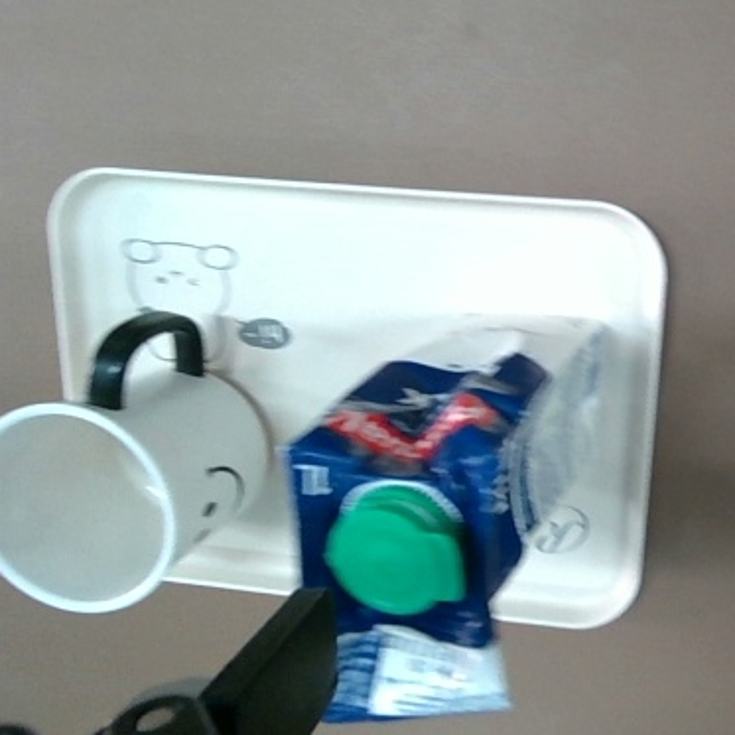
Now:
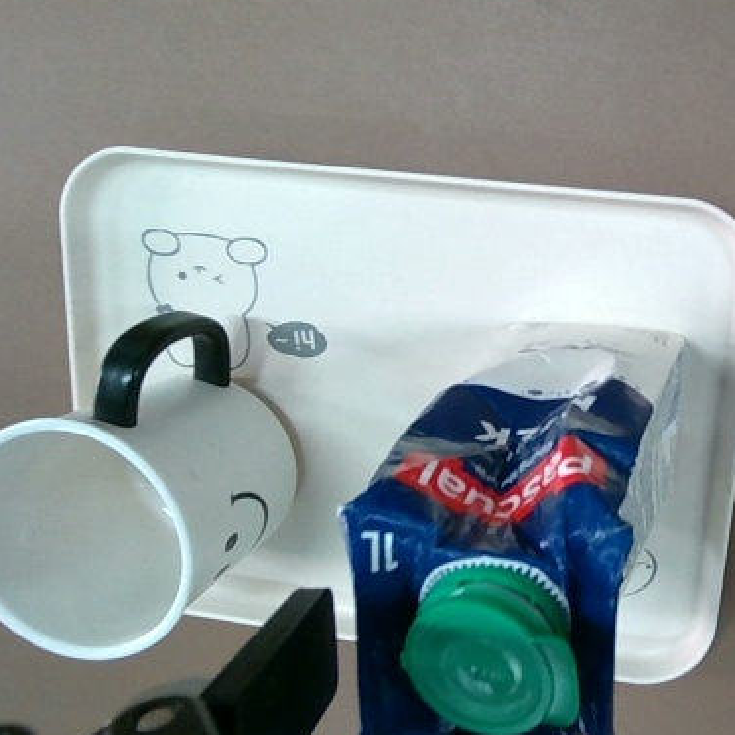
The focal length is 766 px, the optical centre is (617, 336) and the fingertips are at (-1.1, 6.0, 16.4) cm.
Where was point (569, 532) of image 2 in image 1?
[454, 460]
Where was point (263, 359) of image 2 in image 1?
[235, 352]
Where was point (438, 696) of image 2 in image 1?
[357, 586]
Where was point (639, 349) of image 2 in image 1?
[550, 331]
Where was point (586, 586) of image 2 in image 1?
[470, 500]
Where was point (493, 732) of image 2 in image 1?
[400, 610]
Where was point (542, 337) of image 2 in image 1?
[471, 324]
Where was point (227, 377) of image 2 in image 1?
[203, 368]
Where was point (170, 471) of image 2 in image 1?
[154, 448]
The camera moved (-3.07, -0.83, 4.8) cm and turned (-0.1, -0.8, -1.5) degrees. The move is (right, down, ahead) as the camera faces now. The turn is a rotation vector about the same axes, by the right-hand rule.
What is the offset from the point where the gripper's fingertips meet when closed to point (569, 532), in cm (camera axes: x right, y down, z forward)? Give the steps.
Same point in image 1: (454, 460)
Lens distortion: small
Without the rotation = (454, 460) rotated by (0.1, 0.8, 1.5) degrees = (462, 454)
Shift in x = 462 - 569 = -107 px
Pixels from centre = 462 - 617 = -155 px
Depth = (focal length * move right - pixels from centre * move ahead) / shift = (766 * (-3.07) - (-155) * 4.8) / (-107) = (-2351.62 - (-744)) / (-107) = -1607.62 / (-107) = 15.0 cm
Right of the camera = (x - centre x) * depth / focal length = (569 - 617) * 15.0 / 766 = -0.9 cm
Down from the camera = (y - centre y) * depth / focal length = (532 - 336) * 15.0 / 766 = 3.8 cm
From the fingertips = (right, down, depth) - fingertips = (-0.9, 3.8, 15.0) - (-1.1, 6.0, 16.4) = (0.2, -2.2, -1.4) cm
Would the fingertips close on that exact spot? no
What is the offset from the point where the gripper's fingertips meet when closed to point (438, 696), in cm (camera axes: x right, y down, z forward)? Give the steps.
Same point in image 1: (357, 586)
Lens distortion: small
Without the rotation = (357, 586) rotated by (0.1, 0.8, 1.5) degrees = (363, 577)
Shift in y = 577 - 696 = -119 px
Pixels from centre = 577 - 336 = 241 px
Depth = (focal length * move down - pixels from centre * move ahead) / shift = (766 * (-0.83) - 241 * 4.8) / (-119) = (-635.78 - 1156.8) / (-119) = -1792.58 / (-119) = 15.1 cm
Right of the camera = (x - centre x) * depth / focal length = (438 - 617) * 15.1 / 766 = -3.5 cm
Down from the camera = (y - centre y) * depth / focal length = (696 - 336) * 15.1 / 766 = 7.1 cm
From the fingertips = (right, down, depth) - fingertips = (-3.5, 7.1, 15.1) - (-1.1, 6.0, 16.4) = (-2.4, 1.1, -1.3) cm
Would the fingertips close on that exact spot? maybe
